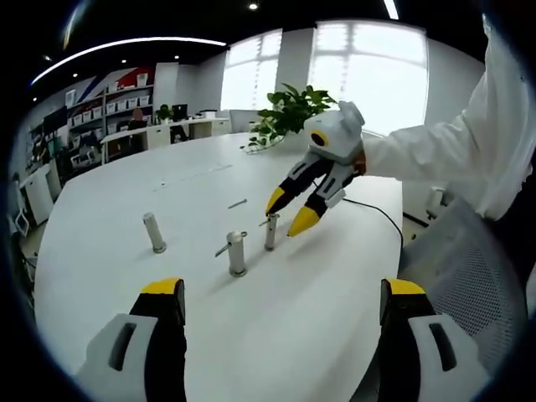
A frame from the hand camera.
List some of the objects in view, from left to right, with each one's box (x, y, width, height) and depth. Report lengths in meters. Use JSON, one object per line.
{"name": "white desk", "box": [100, 117, 129, 48], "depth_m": 2.081}
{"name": "silver metal cylinder", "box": [143, 213, 24, 41], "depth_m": 0.228}
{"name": "green potted plant", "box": [156, 104, 17, 19], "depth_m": 2.355}
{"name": "computer monitor", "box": [172, 104, 16, 17], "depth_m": 2.801}
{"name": "silver metal cylinder", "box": [227, 231, 20, 46], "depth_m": 0.199}
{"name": "gray mesh chair", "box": [229, 110, 31, 23], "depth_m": 1.582}
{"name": "green potted plant", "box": [248, 84, 89, 66], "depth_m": 0.773}
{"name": "silver metal cylinder", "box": [265, 214, 14, 37], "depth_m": 0.248}

